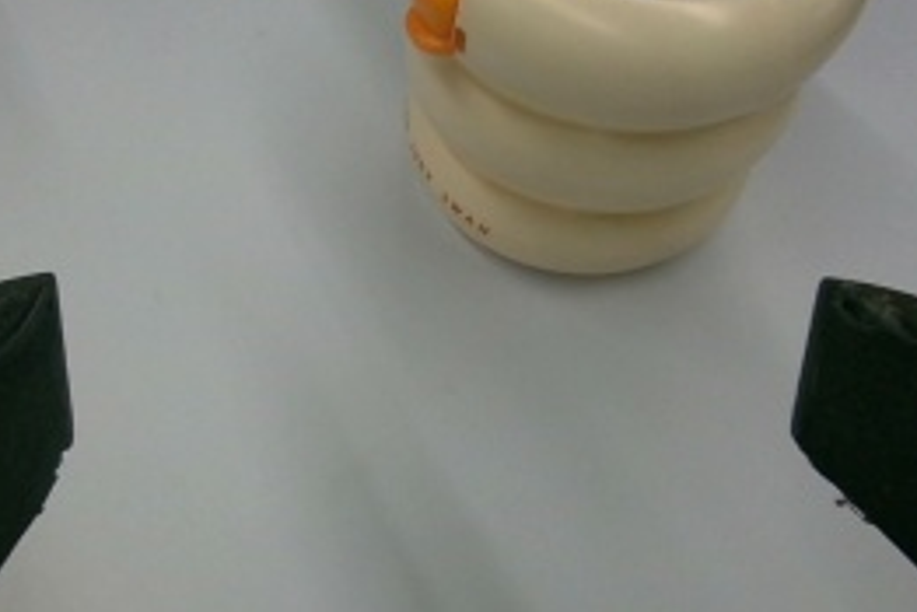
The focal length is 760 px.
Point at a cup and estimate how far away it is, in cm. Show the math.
Pixel: (600, 96)
Edge pixels: (407, 55), (831, 55)
Size in pixels = 831 - 407 = 424 px
Actual size: about 9.3 cm
Depth = focal length * actual size / size in pixels = 760 * 9.3 / 424 = 16.7 cm
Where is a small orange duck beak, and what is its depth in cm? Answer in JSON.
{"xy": [432, 29], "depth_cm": 16.7}
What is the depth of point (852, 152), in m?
0.242
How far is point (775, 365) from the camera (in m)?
0.208
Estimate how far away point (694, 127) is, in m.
0.164
